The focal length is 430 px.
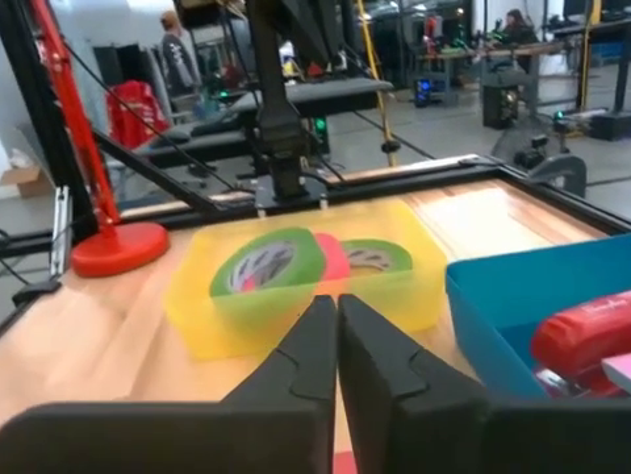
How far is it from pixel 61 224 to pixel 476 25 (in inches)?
239.43

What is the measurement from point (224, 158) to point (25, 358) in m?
0.889

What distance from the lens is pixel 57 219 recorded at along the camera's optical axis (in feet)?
2.179

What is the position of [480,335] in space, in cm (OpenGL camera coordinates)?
(11.4, -6.8, -30.1)

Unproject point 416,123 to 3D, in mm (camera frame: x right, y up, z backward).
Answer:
(1361, 1549, -5892)

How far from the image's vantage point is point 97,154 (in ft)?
1.950

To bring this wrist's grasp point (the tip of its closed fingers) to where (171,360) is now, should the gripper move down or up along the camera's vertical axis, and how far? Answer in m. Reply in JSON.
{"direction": "down", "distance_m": 0.097}

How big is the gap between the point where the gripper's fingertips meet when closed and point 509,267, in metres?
0.298

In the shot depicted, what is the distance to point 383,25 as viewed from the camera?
558.9 cm

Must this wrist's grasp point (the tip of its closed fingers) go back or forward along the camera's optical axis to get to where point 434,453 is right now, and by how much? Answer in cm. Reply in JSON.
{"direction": "back", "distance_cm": 5.9}

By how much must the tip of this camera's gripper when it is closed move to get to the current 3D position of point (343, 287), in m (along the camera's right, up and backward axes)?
(0.018, -0.023, -0.251)

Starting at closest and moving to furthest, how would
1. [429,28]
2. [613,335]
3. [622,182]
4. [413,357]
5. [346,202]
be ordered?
1. [413,357]
2. [613,335]
3. [346,202]
4. [622,182]
5. [429,28]

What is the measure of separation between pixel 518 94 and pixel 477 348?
5505 millimetres

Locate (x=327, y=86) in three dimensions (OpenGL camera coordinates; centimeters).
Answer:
(3.8, 48.0, -136.6)

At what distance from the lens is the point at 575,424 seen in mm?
36

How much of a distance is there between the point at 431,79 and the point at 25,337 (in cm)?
631.7

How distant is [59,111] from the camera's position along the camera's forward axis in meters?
0.631

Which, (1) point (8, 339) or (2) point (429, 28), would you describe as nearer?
(1) point (8, 339)

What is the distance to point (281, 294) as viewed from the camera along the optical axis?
1.174ft

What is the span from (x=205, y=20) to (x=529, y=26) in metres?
5.757

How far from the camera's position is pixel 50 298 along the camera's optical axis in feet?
1.813

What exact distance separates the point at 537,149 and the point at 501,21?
11.681 feet

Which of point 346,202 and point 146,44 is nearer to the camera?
point 346,202

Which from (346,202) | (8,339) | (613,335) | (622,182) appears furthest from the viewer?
(622,182)

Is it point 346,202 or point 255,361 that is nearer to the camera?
point 255,361

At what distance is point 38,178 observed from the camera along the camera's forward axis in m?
4.829

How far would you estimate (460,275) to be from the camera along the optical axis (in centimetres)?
36.2
